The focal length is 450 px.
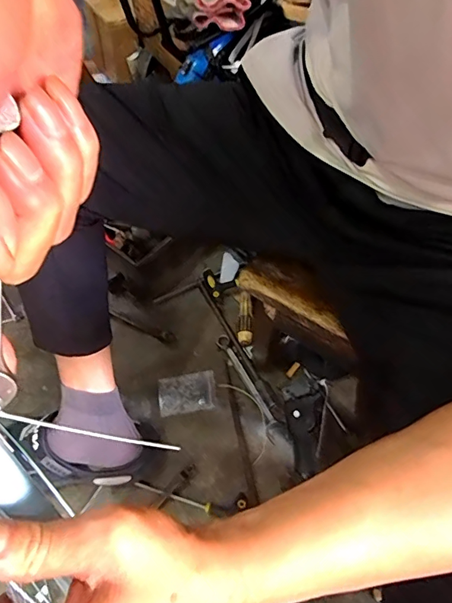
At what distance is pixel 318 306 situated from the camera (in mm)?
522

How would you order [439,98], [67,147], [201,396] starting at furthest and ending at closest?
[201,396], [439,98], [67,147]

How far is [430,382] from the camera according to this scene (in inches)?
15.37

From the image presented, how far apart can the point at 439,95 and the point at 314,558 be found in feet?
0.865

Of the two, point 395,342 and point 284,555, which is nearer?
point 284,555

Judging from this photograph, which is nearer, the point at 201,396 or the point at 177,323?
the point at 201,396

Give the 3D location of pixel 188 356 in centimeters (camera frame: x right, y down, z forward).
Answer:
(-6.6, 9.9, 79.8)

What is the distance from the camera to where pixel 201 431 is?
72.4 centimetres

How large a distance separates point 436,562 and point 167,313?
0.669m

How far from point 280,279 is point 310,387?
24.4 centimetres

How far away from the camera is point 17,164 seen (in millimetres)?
149

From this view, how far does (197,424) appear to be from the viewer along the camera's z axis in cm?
73.4

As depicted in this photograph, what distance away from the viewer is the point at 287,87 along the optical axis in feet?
1.457

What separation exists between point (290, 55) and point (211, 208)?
0.623 ft

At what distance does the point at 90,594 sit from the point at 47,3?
0.235 metres

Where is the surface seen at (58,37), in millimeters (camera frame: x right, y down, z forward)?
(-62, -97, 165)

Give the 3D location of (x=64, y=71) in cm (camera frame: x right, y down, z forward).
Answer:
(-6.3, -8.9, 17.3)

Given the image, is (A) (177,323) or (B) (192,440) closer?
(B) (192,440)

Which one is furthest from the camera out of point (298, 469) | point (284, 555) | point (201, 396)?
point (201, 396)

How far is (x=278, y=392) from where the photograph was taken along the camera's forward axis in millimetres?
746

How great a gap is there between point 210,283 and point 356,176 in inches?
19.40

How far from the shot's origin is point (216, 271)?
881 mm

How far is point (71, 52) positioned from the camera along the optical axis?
0.172 metres
